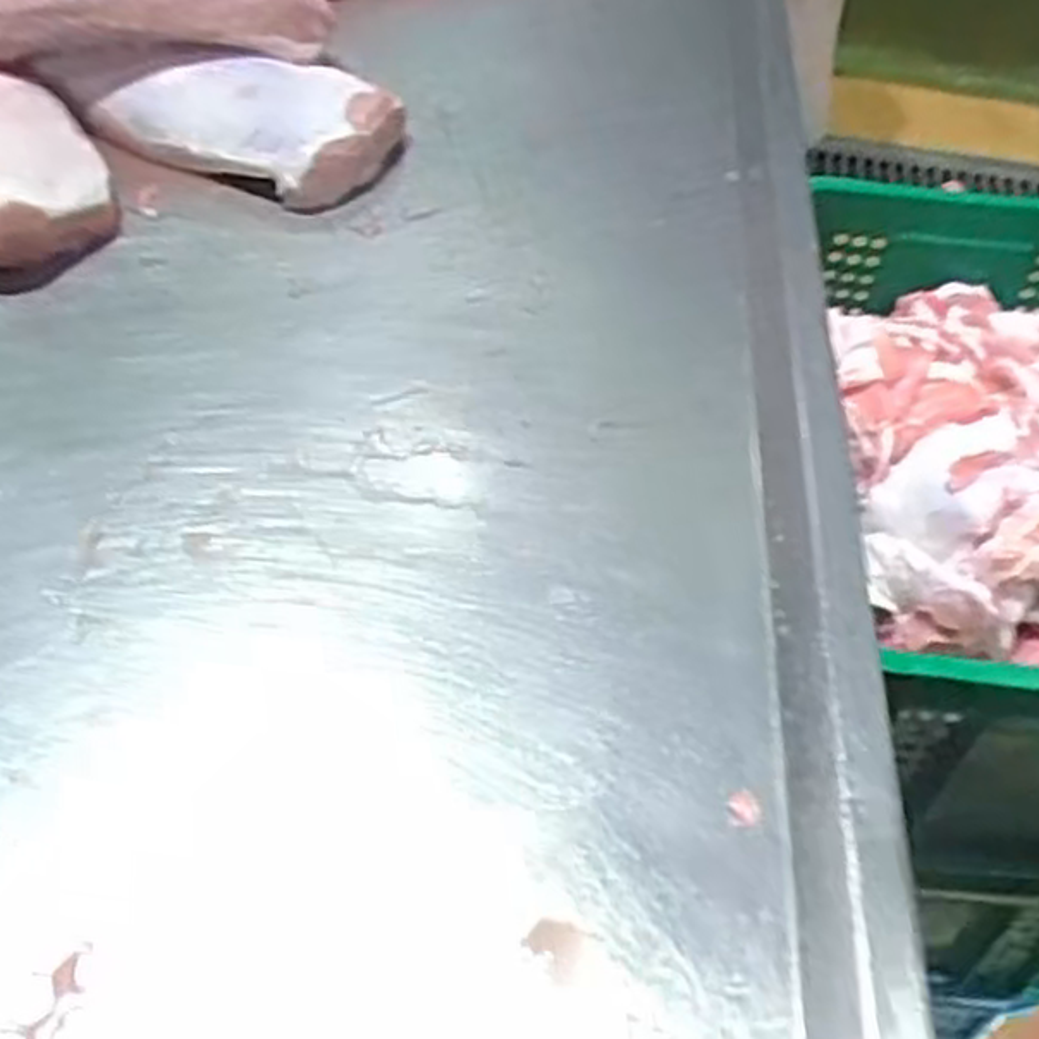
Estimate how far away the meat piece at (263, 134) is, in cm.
96.3
